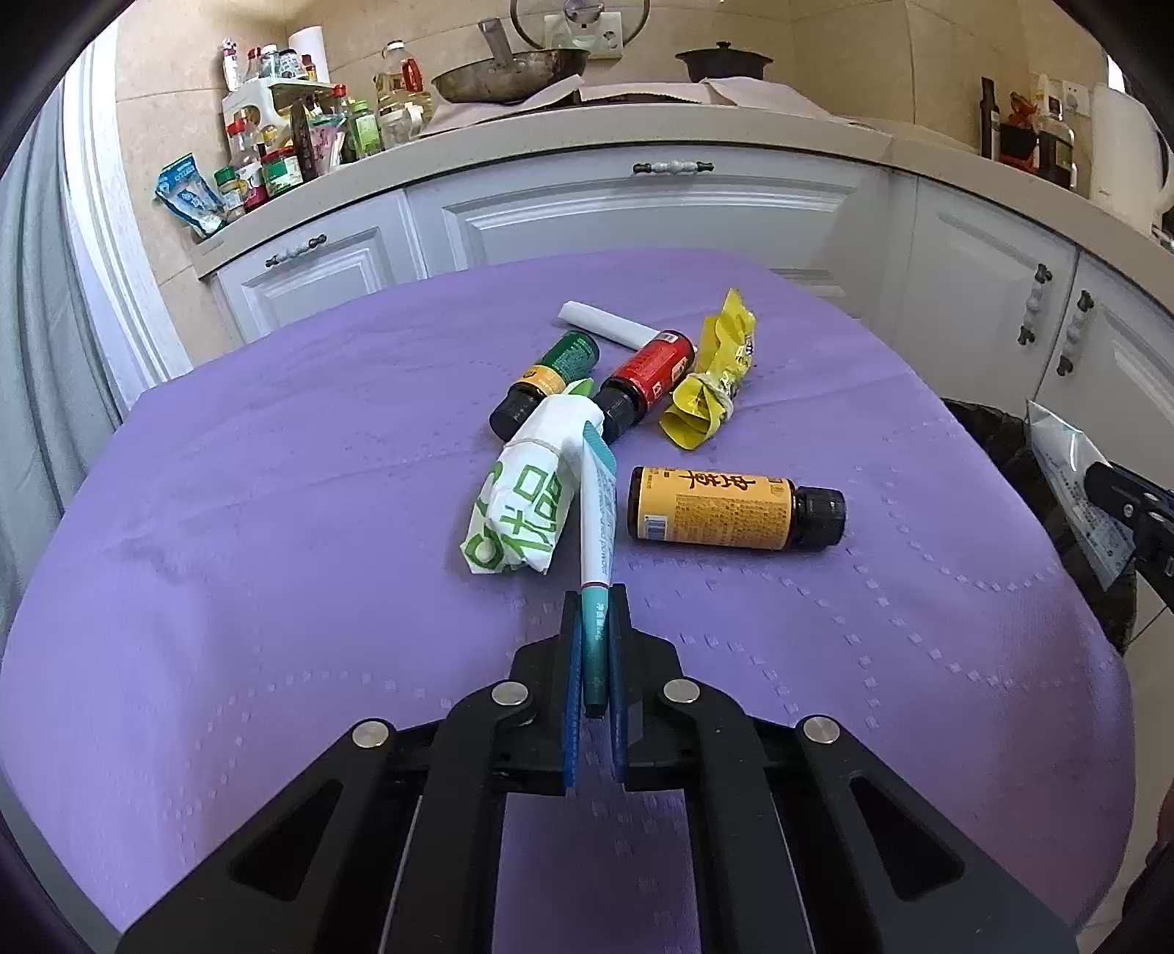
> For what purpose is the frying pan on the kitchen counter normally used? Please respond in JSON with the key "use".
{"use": "frying or cooking food"}
> Between the yellow wrapper at (709,393) and the crumpled white-and-green wrapper at (518,514), what's closest to the camera? Answer in a sentence.
The crumpled white-and-green wrapper is nearer.
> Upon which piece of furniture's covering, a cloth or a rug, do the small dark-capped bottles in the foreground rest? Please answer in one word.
Cloth
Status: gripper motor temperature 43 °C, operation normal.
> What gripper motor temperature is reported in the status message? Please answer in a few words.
43 °C
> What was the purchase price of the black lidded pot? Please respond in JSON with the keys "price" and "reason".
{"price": null, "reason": "The purchase price cannot be determined from the photo."}
